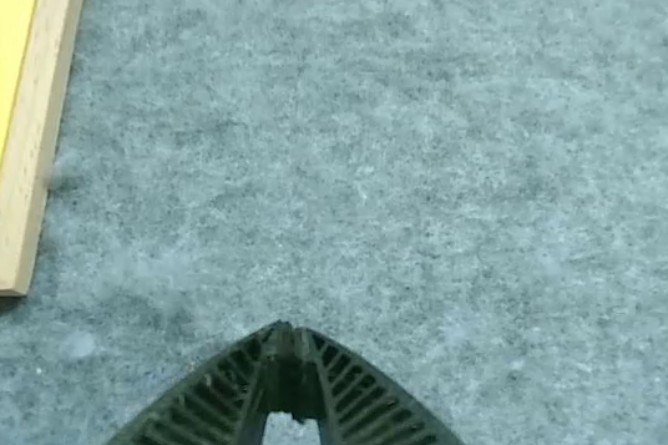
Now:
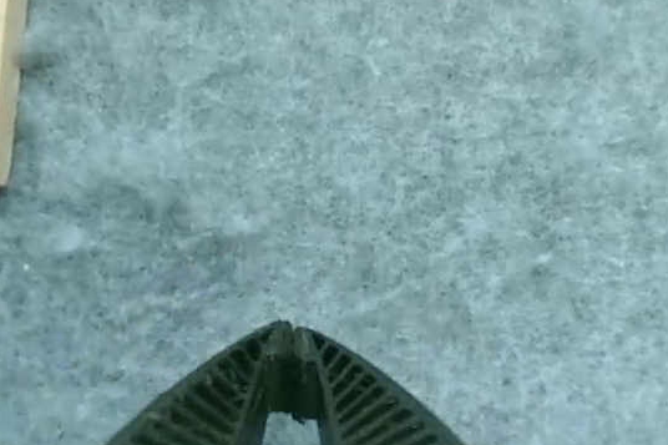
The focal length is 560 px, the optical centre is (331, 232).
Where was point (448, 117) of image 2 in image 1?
[427, 235]
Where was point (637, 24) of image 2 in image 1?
[589, 155]
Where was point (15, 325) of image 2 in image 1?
[24, 428]
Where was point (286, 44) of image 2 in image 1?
[284, 170]
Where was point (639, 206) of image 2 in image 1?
[602, 316]
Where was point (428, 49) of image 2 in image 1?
[408, 176]
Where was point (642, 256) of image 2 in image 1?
[607, 362]
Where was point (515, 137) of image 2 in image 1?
[488, 253]
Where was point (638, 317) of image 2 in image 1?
[608, 420]
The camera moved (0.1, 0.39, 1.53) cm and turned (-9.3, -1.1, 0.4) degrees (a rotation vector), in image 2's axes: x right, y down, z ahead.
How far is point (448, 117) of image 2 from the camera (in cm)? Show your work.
Match in image 1: (427, 235)
Lens distortion: small
Corrected for the turn = (427, 235) rotated by (9.3, 1.1, -0.4) degrees = (439, 142)
Parallax in y = 142 - 117 = 25 px
Pixels from centre = 142 - 232 = -90 px
Depth = (focal length * move down - pixels from centre * move ahead) / parallax = (560 * 0.39 - (-90) * 1.53) / 25 = (218.4 - (-137.7)) / 25 = 356.1 / 25 = 14.2 cm
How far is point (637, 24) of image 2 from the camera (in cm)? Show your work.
Match in image 1: (589, 155)
Lens distortion: small
Corrected for the turn = (589, 155) rotated by (9.3, 1.1, -0.4) degrees = (611, 56)
Parallax in y = 56 - 24 = 32 px
Pixels from centre = 56 - 232 = -176 px
Depth = (focal length * move down - pixels from centre * move ahead) / parallax = (560 * 0.39 - (-176) * 1.53) / 32 = (218.4 - (-269.28)) / 32 = 487.68 / 32 = 15.2 cm
